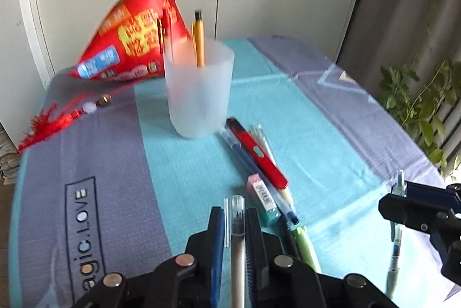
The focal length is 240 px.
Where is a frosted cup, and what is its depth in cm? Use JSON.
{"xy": [197, 89], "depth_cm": 22.0}
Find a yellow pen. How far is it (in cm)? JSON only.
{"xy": [198, 39], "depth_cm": 23.6}
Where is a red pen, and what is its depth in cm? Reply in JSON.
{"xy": [258, 154], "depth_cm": 24.7}
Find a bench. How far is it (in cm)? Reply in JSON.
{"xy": [332, 119], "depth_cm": 32.6}
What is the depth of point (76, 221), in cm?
18.3
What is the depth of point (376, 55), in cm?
72.8
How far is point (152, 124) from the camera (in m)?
0.278
